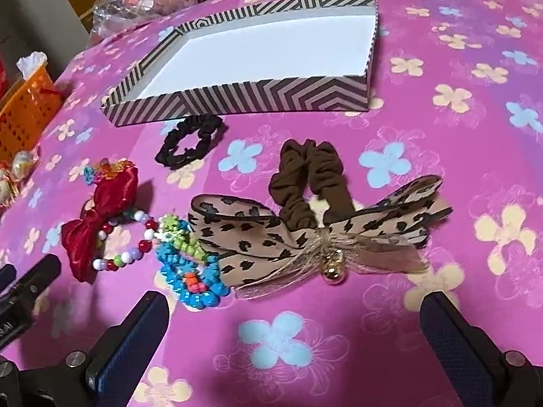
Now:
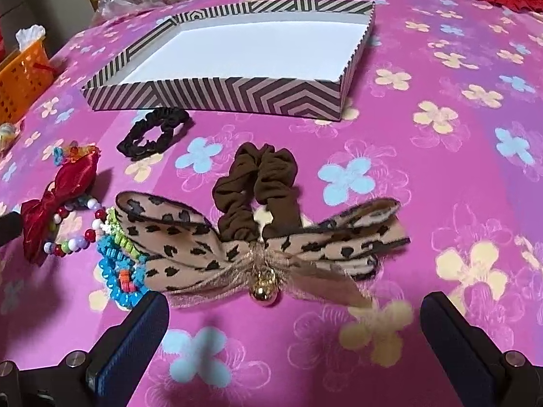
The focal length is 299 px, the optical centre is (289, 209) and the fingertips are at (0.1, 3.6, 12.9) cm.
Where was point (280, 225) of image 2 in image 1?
[336, 210]
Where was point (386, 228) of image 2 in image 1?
[431, 202]
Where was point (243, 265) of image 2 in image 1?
[312, 250]
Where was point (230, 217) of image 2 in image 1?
[290, 209]
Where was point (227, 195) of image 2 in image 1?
[284, 190]
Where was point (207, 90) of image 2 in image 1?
[238, 94]
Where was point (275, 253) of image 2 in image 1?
[340, 235]
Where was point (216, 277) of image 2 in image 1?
[289, 264]
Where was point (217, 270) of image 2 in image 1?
[290, 258]
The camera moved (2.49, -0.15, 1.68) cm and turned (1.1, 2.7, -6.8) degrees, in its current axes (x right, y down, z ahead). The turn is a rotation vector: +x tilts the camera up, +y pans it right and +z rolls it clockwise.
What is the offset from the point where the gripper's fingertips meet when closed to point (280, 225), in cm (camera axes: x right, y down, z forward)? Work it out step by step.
In image 1: (336, 210)
Lens distortion: small
With the camera's turn undone = (336, 210) rotated by (-1.1, -2.7, 6.8) degrees = (321, 220)
Shift in x = 321 - 280 = 41 px
Pixels from centre = 321 - 289 = 32 px
Depth = (focal length * move right - pixels from centre * move ahead) / shift = (299 * 2.49 - 32 * 1.68) / 41 = (744.51 - 53.76) / 41 = 690.75 / 41 = 16.8 cm
Right of the camera = (x - centre x) * depth / focal length = (280 - 289) * 16.8 / 299 = -0.5 cm
Down from the camera = (y - centre y) * depth / focal length = (225 - 209) * 16.8 / 299 = 0.9 cm
From the fingertips = (right, down, depth) - fingertips = (-0.5, 0.9, 16.8) - (0.1, 3.6, 12.9) = (-0.6, -2.7, 3.9) cm
Between the fingers? no
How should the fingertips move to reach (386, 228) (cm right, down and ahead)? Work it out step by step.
In image 1: (431, 202)
Lens distortion: too large to triangulate
Depth by eye ≈ 14.0 cm
Right of the camera ≈ 4.7 cm
Down from the camera ≈ 0.9 cm
From the fingertips = (right, down, depth) - fingertips = (4.7, 0.9, 14.0) - (0.1, 3.6, 12.9) = (4.6, -2.7, 1.1) cm
Between the fingers? no
